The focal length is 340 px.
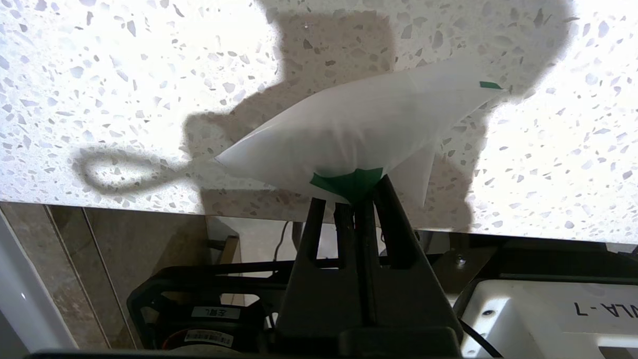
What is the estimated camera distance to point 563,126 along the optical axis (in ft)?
0.418

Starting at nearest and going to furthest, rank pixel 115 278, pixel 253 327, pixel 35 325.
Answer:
pixel 253 327 < pixel 35 325 < pixel 115 278

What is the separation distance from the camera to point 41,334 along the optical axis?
0.585 m

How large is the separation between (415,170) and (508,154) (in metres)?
0.037

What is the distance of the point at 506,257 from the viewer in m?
0.329

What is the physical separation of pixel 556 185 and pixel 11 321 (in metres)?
0.777

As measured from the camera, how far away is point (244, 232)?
4.556 feet

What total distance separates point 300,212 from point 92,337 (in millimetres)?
692

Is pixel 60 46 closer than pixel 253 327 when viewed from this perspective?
Yes

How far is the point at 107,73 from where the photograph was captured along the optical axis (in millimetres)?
119

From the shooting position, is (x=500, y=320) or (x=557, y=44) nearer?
(x=557, y=44)

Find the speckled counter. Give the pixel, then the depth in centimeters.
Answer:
[91,65], 11.7 centimeters

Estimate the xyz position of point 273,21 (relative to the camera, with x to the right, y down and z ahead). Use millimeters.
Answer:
(-14, -51, 109)

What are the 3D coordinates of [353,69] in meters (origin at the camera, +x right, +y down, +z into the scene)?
(0.012, -0.038, 0.117)

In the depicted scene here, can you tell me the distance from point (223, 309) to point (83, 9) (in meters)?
0.250

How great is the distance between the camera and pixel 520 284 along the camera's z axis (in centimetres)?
30.2

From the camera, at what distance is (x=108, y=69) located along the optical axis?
11.8 centimetres

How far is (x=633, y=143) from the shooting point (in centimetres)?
13.1

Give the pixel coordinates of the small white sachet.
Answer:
(353,128)
